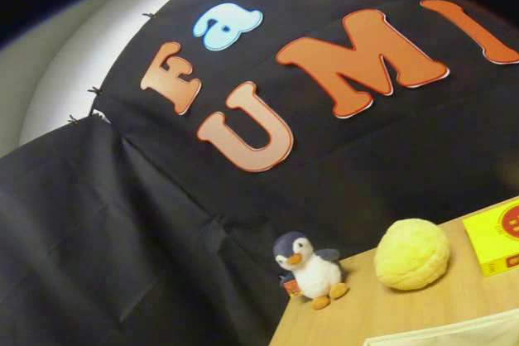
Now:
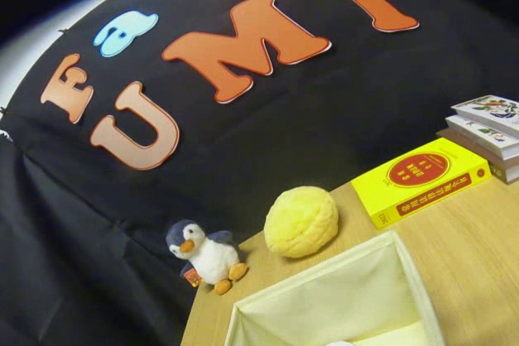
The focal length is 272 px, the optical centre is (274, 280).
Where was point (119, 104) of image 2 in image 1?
[230, 102]
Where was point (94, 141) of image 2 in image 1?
[202, 135]
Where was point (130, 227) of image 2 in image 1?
[228, 224]
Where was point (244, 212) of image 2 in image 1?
[349, 229]
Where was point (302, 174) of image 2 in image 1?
[410, 199]
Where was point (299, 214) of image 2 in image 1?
[415, 251]
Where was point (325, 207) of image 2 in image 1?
[441, 247]
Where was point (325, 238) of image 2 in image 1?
[434, 277]
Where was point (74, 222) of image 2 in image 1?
[171, 212]
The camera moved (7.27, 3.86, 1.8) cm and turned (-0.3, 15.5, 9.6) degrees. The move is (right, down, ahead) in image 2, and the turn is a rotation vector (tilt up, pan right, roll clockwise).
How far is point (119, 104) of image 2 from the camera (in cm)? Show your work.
Same point in image 1: (230, 102)
Lens distortion: too large to triangulate
Depth: about 55.6 cm
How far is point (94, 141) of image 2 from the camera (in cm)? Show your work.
Same point in image 1: (202, 135)
Lens distortion: too large to triangulate
Depth: about 65.8 cm
